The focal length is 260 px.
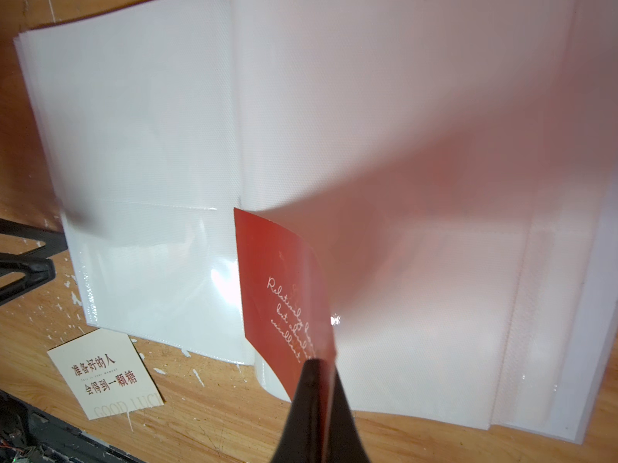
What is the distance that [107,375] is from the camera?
30.0 cm

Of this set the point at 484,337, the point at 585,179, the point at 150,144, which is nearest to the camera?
the point at 585,179

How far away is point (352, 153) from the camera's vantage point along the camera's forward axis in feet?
0.481

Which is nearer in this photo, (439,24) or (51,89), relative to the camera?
(439,24)

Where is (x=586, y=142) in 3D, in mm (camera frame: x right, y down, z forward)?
(134, -40, 119)

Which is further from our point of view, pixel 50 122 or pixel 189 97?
pixel 50 122

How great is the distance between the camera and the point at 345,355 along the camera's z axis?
18.5 cm

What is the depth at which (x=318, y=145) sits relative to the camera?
149 mm

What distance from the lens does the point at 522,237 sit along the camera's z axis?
136 mm

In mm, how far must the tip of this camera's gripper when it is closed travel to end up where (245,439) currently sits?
216

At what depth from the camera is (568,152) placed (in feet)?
0.400

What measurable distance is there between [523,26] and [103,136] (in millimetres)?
271

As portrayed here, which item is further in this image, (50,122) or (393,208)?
(50,122)

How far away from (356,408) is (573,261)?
6.27 inches

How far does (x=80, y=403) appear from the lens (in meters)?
0.333

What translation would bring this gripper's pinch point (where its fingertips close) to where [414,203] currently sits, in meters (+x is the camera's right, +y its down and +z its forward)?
(0.056, -0.064, 0.051)

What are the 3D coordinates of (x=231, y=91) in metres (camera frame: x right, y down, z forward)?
(-0.045, -0.078, 0.156)

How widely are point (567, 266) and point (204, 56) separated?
23.4 centimetres

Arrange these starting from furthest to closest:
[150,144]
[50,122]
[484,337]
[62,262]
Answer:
[62,262]
[50,122]
[150,144]
[484,337]

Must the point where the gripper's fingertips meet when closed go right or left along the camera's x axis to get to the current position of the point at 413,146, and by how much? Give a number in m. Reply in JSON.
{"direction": "right", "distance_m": 0.052}

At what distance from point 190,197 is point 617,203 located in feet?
0.800

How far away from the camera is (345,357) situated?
0.186 metres

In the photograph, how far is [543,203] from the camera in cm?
12.9

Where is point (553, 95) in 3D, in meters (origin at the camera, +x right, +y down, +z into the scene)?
(0.118, -0.061, 0.118)

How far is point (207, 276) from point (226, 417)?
0.143 m

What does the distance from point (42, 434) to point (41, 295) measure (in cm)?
23.7

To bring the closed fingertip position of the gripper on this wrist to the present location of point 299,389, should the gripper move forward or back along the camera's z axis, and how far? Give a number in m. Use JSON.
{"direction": "back", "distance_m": 0.018}
